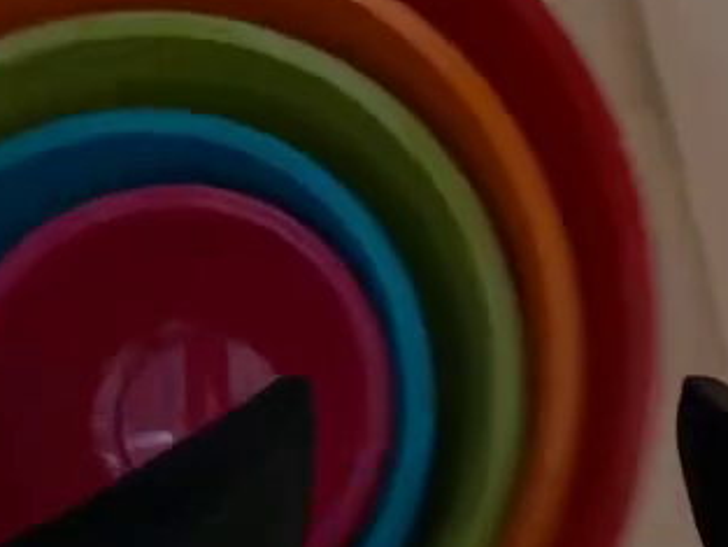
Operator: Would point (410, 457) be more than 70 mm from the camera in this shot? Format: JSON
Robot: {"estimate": true}
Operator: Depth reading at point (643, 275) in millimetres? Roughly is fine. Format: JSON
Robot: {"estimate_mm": 156}
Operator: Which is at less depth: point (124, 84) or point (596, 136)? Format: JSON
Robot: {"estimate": "point (596, 136)"}
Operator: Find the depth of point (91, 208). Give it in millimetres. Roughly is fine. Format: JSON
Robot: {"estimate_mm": 212}
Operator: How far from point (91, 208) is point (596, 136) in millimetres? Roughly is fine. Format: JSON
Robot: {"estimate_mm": 135}
